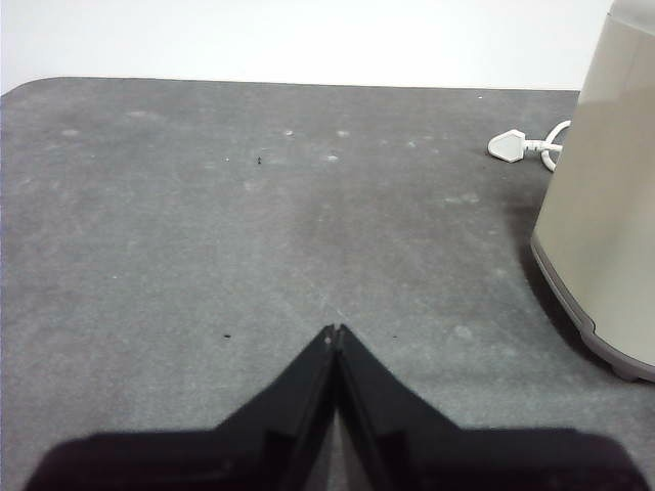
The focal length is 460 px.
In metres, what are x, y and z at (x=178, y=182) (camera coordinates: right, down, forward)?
(-0.145, -0.059, 0.431)

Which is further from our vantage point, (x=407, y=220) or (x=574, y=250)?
(x=407, y=220)

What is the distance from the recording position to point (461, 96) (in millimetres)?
684

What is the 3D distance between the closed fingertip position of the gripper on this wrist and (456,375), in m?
0.161

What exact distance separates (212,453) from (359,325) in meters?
0.240

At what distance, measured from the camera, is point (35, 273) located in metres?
0.316

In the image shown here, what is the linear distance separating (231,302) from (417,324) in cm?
12.0

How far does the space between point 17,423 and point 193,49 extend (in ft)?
1.905

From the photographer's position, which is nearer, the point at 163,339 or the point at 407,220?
the point at 163,339

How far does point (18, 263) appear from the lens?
324mm

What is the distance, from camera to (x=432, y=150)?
1.714 ft

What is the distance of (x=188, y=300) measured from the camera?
30.2 cm

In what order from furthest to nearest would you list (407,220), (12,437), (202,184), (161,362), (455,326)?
(202,184), (407,220), (455,326), (161,362), (12,437)

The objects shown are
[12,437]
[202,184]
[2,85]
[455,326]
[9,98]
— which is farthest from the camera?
[2,85]

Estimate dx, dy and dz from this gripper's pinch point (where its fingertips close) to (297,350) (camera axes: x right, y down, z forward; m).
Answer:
(-0.023, 0.031, 0.149)

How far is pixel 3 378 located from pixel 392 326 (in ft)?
0.713

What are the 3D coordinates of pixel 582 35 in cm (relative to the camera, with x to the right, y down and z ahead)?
(36.3, -31.0, 68.5)

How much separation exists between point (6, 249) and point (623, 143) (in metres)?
0.399

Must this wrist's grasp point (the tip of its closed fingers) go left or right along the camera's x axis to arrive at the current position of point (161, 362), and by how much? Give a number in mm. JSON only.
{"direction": "left", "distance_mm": 98}

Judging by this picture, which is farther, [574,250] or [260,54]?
[260,54]

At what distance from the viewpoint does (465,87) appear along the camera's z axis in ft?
2.362

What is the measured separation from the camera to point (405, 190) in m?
0.441

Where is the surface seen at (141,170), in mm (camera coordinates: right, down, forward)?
(-185, -73, 447)

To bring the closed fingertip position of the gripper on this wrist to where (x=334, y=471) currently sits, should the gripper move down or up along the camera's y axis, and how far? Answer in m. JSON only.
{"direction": "down", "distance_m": 0.074}

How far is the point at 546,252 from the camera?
0.313 meters

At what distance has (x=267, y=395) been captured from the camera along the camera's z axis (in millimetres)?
90

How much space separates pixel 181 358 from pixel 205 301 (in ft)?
0.157
